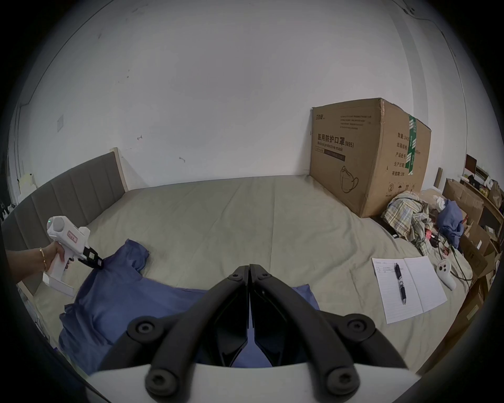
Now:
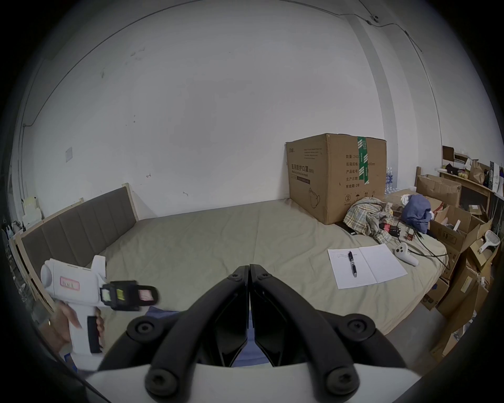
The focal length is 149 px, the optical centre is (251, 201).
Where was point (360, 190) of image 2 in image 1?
[403, 180]
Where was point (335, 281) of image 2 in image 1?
[383, 311]
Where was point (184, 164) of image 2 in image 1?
[183, 123]
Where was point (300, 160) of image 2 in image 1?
[333, 129]
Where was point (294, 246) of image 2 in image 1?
[328, 249]
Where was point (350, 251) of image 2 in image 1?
[396, 263]
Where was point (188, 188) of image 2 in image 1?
[185, 153]
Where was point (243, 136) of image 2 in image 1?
[261, 92]
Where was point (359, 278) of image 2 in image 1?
[407, 306]
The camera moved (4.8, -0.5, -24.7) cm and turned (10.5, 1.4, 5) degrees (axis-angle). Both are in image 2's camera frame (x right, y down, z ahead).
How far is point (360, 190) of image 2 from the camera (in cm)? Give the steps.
Same point in image 1: (403, 180)
Lens distortion: too large to triangulate
Estimated depth ≈ 73.0 cm
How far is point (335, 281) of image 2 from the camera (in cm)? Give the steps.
Same point in image 1: (383, 311)
Lens distortion: too large to triangulate
Estimated depth ≈ 39.3 cm
